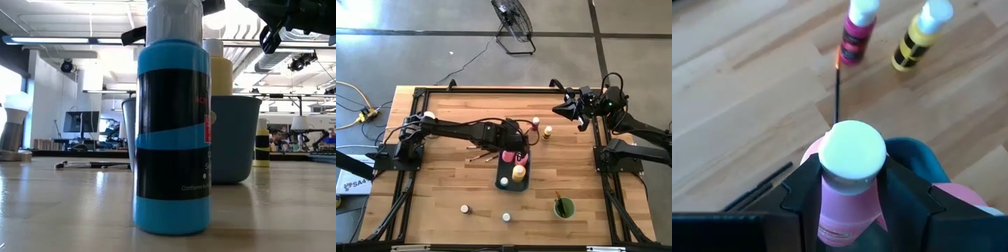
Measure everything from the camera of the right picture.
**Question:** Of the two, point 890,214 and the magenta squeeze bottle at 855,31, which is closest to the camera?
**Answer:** I'd say point 890,214.

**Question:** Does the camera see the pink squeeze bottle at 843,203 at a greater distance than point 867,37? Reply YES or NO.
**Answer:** NO

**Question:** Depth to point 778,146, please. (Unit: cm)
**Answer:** Its depth is about 27.5 cm.

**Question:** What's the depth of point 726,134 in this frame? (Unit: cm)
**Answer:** Looks like 27.3 cm.

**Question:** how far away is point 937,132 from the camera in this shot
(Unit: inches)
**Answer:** 11.7 in.

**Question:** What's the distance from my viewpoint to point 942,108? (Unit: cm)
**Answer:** Around 30.7 cm.

